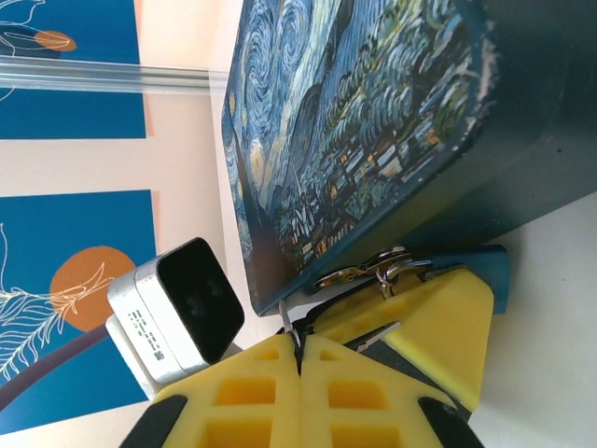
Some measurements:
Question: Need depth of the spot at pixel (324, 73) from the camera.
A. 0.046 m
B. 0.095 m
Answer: B. 0.095 m

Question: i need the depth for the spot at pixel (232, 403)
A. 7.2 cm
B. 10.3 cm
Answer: A. 7.2 cm

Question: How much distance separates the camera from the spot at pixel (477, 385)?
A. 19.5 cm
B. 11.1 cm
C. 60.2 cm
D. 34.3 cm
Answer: B. 11.1 cm

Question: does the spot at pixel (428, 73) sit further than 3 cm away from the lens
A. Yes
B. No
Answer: A. Yes

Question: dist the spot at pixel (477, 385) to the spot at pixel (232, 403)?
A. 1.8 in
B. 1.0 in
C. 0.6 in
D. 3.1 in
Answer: D. 3.1 in

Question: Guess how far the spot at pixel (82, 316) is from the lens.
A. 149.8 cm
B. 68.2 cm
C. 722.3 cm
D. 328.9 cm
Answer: B. 68.2 cm

